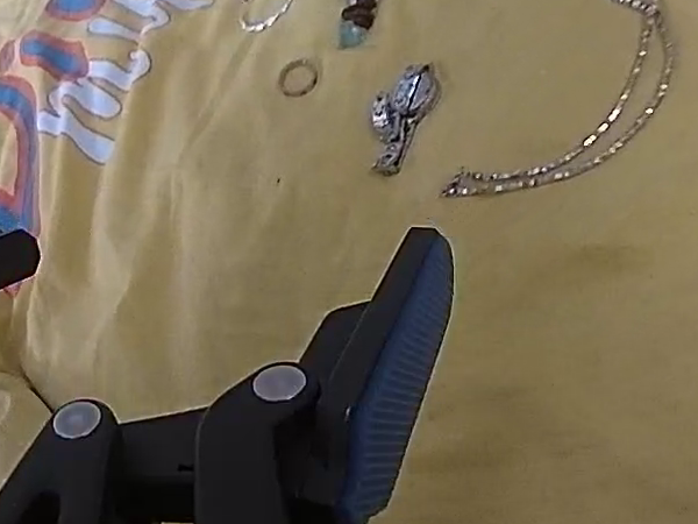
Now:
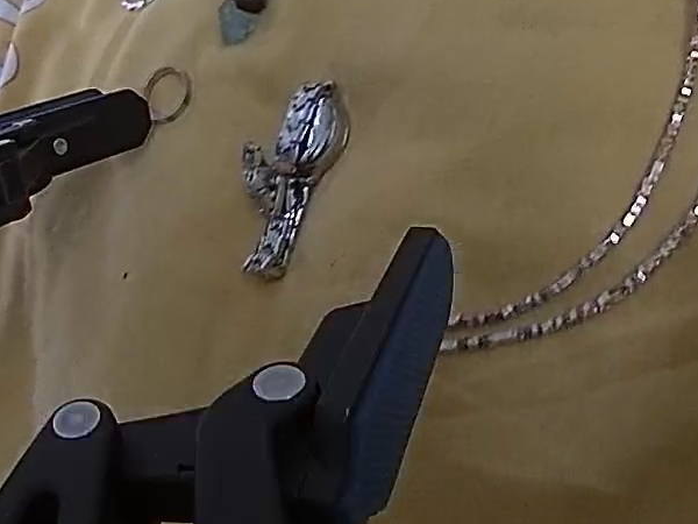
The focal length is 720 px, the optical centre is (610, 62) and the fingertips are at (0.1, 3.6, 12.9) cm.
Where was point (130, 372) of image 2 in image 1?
[280, 245]
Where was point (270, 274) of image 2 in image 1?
[391, 170]
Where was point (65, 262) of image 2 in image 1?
[215, 183]
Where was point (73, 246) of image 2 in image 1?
[223, 173]
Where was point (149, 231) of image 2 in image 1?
[292, 157]
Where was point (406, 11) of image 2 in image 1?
[473, 26]
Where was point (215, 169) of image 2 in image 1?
[342, 119]
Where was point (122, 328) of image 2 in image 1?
[274, 215]
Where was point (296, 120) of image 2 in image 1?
[405, 85]
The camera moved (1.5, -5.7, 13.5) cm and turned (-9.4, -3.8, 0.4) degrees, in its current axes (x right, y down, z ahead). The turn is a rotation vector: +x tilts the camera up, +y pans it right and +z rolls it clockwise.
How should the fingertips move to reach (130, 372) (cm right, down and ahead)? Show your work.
In image 1: (280, 245)
Lens distortion: too large to triangulate
Depth by eye ≈ 15.7 cm
Right of the camera ≈ -13.7 cm
Down from the camera ≈ 8.8 cm
Offset = (right, down, depth) - fingertips = (-13.7, 8.8, 15.7) - (0.1, 3.6, 12.9) = (-13.8, 5.2, 2.8) cm
Between the fingers? no
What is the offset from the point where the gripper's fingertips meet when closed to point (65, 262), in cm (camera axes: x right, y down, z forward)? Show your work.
In image 1: (215, 183)
Lens distortion: too large to triangulate
Depth by eye ≈ 18.2 cm
Right of the camera ≈ -18.2 cm
Down from the camera ≈ 6.7 cm
Offset = (right, down, depth) - fingertips = (-18.2, 6.7, 18.2) - (0.1, 3.6, 12.9) = (-18.3, 3.1, 5.3) cm
Between the fingers? no
